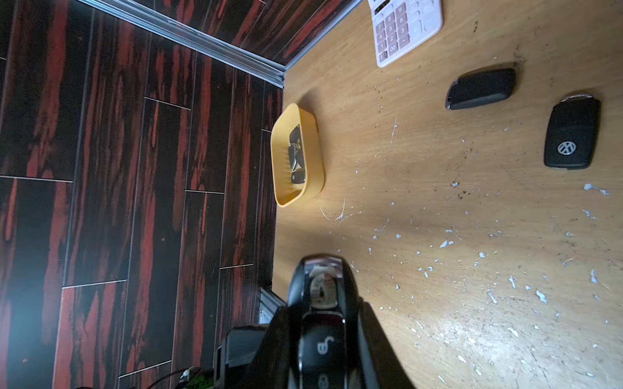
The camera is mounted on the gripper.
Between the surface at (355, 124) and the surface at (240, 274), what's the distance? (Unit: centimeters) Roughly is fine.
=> 59 cm
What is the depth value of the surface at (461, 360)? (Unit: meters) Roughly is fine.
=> 0.29 m
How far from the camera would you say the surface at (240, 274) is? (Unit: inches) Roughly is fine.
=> 29 in
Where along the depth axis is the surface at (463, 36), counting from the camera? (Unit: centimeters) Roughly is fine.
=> 31 cm
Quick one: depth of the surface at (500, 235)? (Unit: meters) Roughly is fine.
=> 0.26 m
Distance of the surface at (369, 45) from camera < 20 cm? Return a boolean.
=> False
